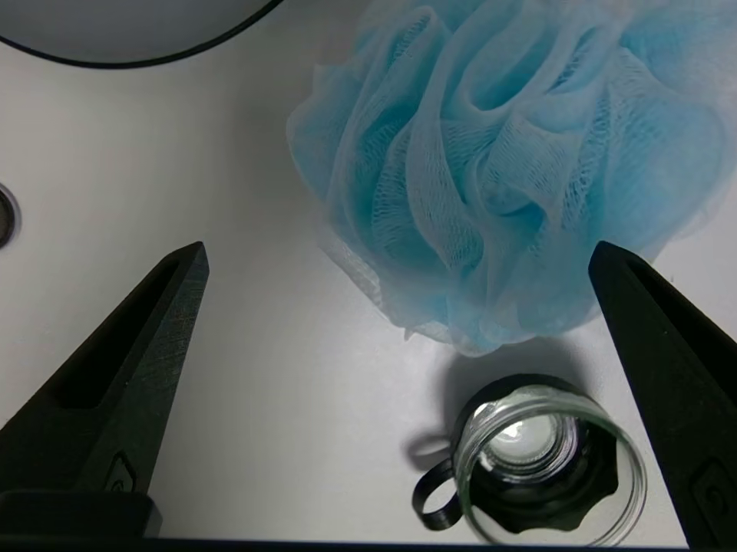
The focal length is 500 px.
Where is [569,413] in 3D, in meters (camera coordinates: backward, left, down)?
(-0.205, -0.082, 0.056)

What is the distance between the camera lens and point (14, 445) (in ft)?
0.23

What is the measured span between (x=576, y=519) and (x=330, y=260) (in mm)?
163

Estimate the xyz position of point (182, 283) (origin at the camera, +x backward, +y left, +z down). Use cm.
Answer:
(-10.9, 4.1, 0.2)

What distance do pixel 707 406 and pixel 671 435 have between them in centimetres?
1.4

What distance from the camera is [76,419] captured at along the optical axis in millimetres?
73

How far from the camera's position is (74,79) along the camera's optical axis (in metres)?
0.23

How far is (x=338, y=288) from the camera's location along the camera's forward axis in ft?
0.82

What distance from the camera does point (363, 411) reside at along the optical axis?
0.843 ft

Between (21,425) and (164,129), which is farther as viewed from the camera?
(164,129)

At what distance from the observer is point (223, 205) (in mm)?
243

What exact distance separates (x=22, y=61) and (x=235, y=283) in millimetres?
145

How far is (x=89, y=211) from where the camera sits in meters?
0.24

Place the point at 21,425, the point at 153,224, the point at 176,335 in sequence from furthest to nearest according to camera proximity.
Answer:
the point at 153,224, the point at 176,335, the point at 21,425

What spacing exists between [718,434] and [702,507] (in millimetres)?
14

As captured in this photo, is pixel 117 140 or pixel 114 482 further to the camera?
pixel 117 140

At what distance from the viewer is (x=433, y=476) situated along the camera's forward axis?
23.5 centimetres
